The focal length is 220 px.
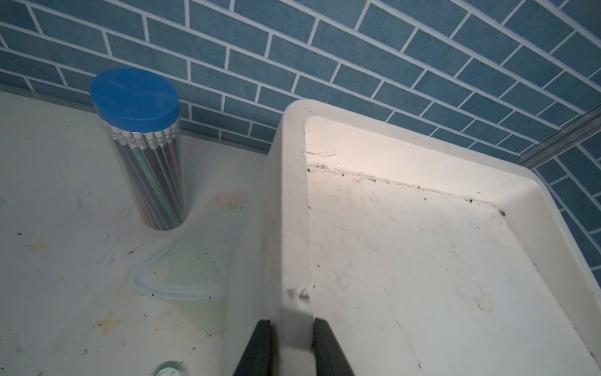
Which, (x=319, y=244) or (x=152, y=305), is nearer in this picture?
(x=319, y=244)

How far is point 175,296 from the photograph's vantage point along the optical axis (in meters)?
0.28

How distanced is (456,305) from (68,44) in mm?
582

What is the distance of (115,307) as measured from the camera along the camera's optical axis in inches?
10.03

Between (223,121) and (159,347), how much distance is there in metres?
0.38

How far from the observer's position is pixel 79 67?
36.8cm

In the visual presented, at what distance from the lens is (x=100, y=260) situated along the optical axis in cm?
27.5

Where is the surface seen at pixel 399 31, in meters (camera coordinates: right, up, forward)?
(0.152, 0.225, 0.355)

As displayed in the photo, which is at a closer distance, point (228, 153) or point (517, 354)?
point (517, 354)

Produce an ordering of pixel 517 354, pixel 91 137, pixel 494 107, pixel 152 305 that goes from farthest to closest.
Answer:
pixel 494 107 > pixel 91 137 > pixel 152 305 > pixel 517 354

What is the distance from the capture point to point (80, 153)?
343mm

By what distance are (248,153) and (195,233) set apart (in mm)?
200

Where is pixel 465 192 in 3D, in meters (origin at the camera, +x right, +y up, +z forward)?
(0.144, -0.004, 0.195)

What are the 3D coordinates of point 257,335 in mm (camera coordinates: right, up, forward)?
(-17, -53, 79)

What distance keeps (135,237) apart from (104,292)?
0.07 meters

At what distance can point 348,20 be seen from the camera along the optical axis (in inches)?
13.38

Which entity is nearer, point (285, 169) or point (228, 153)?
point (285, 169)

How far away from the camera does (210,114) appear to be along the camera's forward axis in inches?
17.50

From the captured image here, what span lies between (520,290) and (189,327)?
343mm

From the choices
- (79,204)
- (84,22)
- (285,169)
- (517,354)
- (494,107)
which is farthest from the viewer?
(494,107)

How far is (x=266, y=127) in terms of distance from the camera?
0.47m

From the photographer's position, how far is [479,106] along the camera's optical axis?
0.47 metres

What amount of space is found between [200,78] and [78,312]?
1.203 feet
